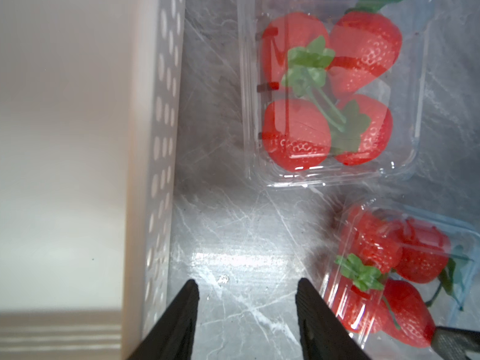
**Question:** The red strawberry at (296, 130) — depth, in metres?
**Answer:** Approximately 0.108 m.

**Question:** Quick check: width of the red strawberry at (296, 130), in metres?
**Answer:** Approximately 0.037 m.

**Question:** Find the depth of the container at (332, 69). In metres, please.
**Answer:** Approximately 0.105 m.

